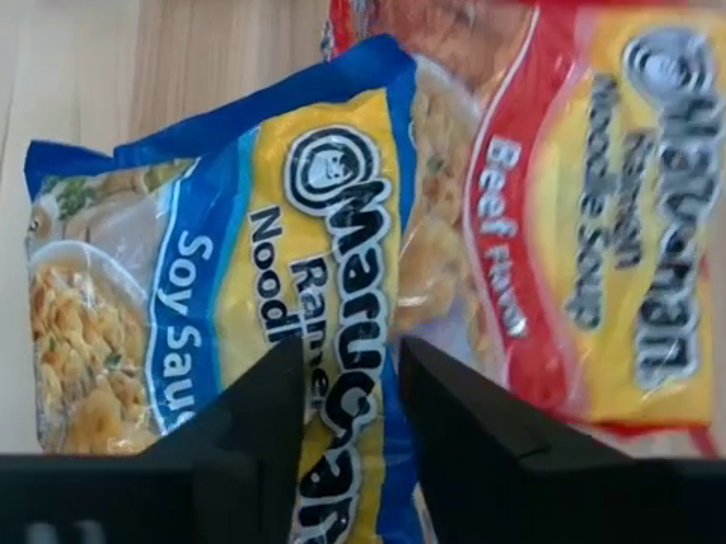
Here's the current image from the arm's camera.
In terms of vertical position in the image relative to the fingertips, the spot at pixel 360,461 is further down.
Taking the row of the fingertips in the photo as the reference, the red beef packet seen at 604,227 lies above it.
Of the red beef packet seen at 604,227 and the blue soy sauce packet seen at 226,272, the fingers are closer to the blue soy sauce packet.
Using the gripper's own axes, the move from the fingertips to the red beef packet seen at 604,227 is 6.7 cm right, 2.3 cm up and 2.6 cm forward.
